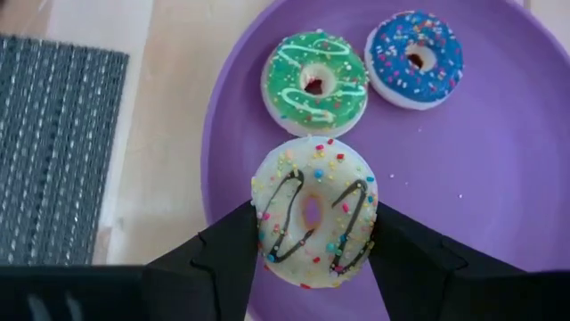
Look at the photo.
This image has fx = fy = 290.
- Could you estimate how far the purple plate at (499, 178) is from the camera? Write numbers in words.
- Six inches
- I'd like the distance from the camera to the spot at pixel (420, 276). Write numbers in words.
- Three inches
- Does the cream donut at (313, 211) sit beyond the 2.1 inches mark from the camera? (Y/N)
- Y
